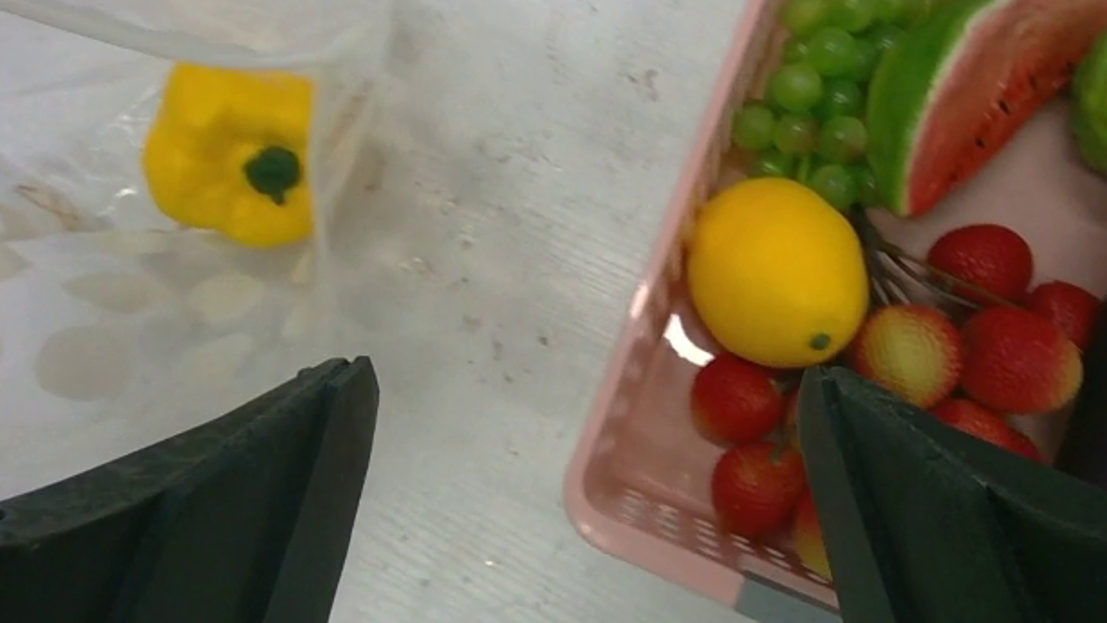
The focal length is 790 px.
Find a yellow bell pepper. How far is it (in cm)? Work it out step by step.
Position in the image: (224, 152)
Edge pixels: (227, 71), (227, 235)
Size in pixels = 235 − 71 = 164 px
Real size ≈ 6.5 cm
Distance = focal length × real size ÷ size in pixels = 790 × 6.5 ÷ 164 = 31.3 cm
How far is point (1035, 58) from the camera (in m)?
0.308
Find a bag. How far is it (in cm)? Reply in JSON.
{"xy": [112, 55], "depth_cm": 39.0}
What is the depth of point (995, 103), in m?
0.304
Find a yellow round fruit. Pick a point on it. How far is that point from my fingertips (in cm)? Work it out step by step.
Where the fingertips would meet: pixel (583, 375), depth ≈ 14.9 cm
Yellow round fruit: pixel (772, 253), depth ≈ 27.2 cm
Ahead = object depth − fingertip depth = 27.2 − 14.9 = 12.3 cm
Right of the fingertips ≈ 6.3 cm
Down from the fingertips ≈ -2.7 cm
Total distance = √(ahead² + right² + down²) = √(12.3² + 6.3² + (-2.7)²) = 14.1 cm
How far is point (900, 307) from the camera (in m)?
0.270
